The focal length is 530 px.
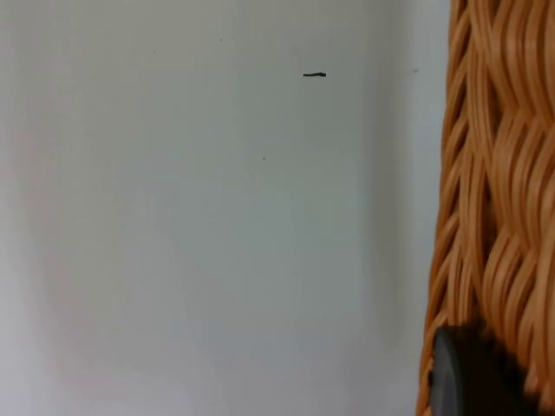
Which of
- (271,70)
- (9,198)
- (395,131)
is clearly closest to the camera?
(9,198)

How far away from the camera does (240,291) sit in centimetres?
31.5

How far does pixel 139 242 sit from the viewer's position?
0.952 ft

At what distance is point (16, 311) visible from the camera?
27.4cm

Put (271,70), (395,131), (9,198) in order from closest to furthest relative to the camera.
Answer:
1. (9,198)
2. (271,70)
3. (395,131)

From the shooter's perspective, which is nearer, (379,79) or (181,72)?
(181,72)

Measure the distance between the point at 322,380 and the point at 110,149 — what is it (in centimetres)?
19.3

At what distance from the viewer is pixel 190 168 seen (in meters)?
0.294

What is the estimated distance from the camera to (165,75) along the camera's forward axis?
0.925 feet

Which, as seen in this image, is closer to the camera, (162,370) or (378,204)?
(162,370)

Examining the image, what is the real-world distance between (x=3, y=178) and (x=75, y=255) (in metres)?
0.051

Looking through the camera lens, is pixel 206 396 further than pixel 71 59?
Yes

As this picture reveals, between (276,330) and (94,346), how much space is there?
10.5cm

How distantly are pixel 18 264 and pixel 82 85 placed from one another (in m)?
0.096

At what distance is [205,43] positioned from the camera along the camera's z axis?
287 mm

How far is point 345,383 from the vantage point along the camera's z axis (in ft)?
1.145

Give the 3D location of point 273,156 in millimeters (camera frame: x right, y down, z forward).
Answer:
(-4, -36, 309)

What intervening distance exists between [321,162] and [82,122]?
5.30 inches

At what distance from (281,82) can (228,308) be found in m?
0.134

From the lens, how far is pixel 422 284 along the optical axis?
35.8 cm

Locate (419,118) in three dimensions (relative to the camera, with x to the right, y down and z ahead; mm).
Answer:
(88, -63, 339)

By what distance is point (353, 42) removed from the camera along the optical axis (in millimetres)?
316

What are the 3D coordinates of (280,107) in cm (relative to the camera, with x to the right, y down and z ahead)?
(0.0, -6.4, 30.6)
